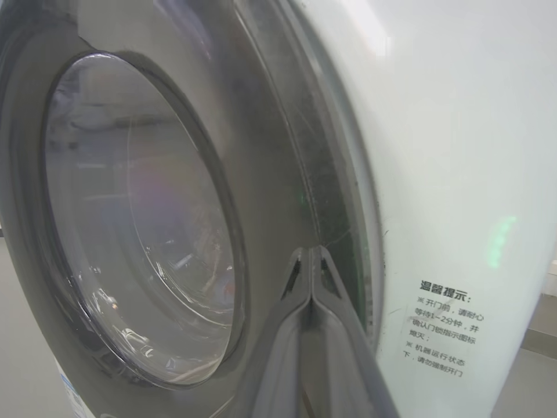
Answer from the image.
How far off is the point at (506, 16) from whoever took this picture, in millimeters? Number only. 77
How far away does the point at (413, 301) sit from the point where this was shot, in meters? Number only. 0.107
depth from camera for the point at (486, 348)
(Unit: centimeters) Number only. 9.7
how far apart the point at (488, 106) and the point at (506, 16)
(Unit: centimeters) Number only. 2.6
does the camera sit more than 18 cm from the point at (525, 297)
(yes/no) no
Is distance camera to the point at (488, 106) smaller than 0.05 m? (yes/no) no
